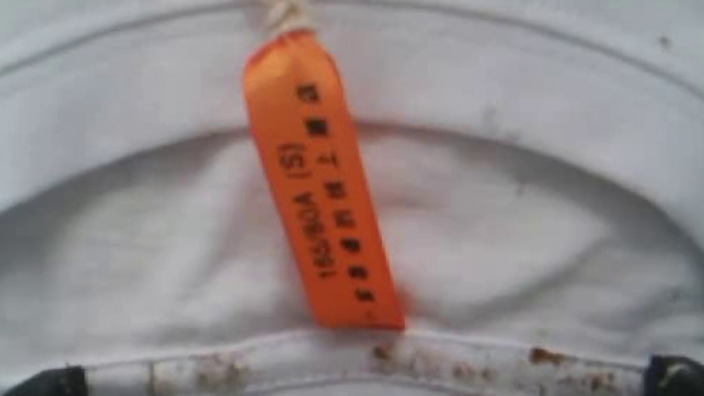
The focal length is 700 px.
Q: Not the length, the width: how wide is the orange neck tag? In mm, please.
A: around 13 millimeters
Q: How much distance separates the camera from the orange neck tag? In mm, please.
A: around 90 millimeters
